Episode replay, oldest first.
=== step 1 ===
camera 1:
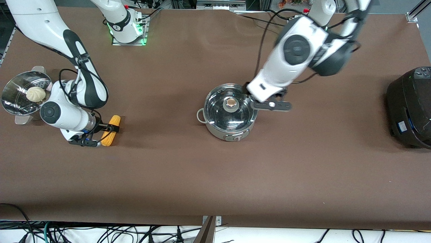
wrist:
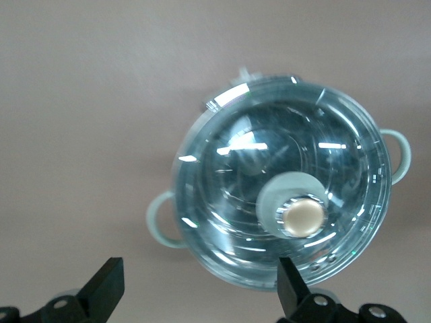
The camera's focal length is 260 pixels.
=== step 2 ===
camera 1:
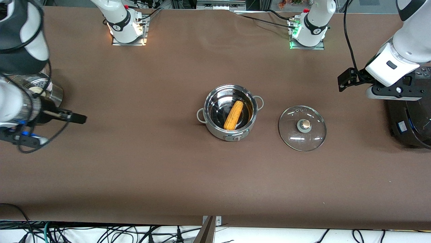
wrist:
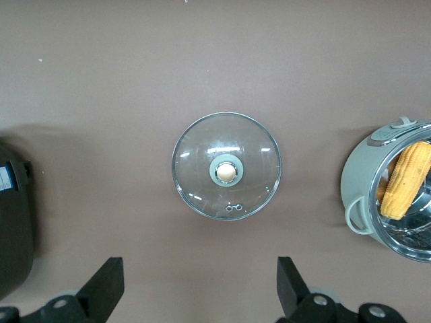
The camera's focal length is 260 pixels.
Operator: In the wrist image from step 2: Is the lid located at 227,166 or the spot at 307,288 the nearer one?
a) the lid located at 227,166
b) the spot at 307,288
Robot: b
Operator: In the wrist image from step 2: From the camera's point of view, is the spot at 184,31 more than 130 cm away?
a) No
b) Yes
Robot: a
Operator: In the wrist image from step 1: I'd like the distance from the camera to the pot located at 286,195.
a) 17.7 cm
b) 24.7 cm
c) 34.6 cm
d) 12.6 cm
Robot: b
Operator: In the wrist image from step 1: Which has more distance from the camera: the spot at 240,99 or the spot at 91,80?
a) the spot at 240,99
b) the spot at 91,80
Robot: b
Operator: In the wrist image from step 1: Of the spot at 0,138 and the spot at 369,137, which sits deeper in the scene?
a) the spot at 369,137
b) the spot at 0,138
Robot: b
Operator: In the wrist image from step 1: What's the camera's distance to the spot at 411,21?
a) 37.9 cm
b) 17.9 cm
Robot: a
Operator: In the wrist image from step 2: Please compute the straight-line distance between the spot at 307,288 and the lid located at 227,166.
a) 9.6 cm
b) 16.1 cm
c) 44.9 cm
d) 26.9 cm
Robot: c
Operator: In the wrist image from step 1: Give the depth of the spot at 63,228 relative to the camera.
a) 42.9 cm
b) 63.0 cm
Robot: a
